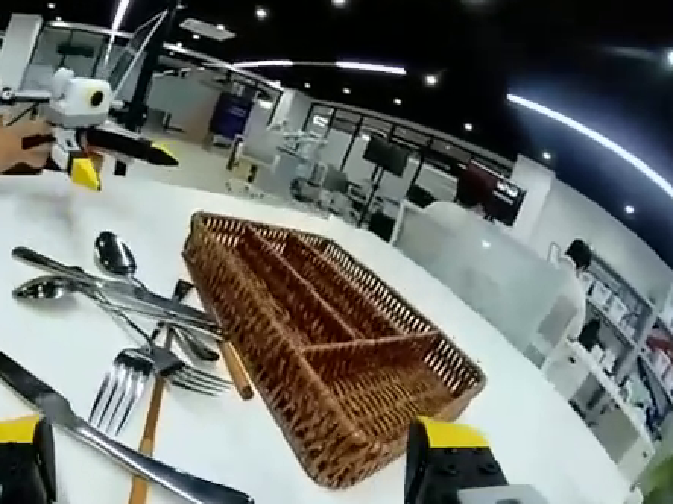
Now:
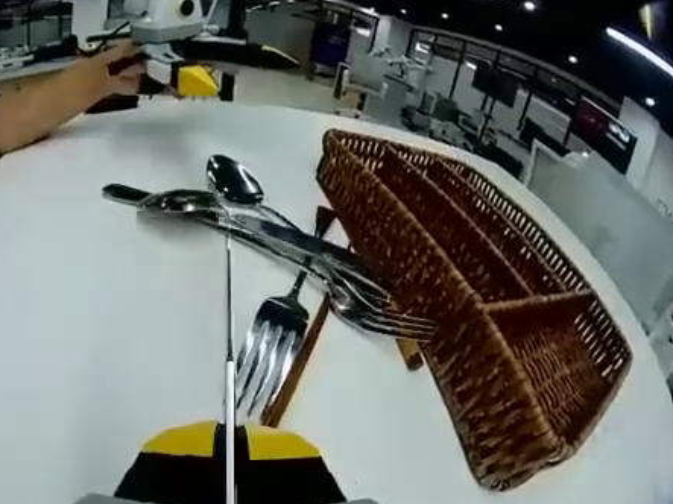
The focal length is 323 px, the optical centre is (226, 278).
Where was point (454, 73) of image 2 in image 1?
[348, 145]
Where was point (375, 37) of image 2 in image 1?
[276, 110]
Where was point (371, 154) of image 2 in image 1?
[233, 231]
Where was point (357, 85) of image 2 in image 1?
[250, 157]
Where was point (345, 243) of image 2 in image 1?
[199, 305]
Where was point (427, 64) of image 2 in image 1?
[322, 137]
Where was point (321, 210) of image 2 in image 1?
[180, 282]
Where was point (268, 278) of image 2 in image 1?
[133, 332]
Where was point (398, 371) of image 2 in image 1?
[236, 400]
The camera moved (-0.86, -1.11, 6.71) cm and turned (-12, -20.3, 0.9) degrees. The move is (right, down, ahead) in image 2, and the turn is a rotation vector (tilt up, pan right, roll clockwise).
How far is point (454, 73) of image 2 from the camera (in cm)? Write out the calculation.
Match in image 1: (348, 145)
Lens distortion: too large to triangulate
Depth by eye ~ 330.1 cm
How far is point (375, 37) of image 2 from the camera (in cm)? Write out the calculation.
Match in image 1: (276, 110)
Lens distortion: too large to triangulate
Depth by eye ~ 375.4 cm
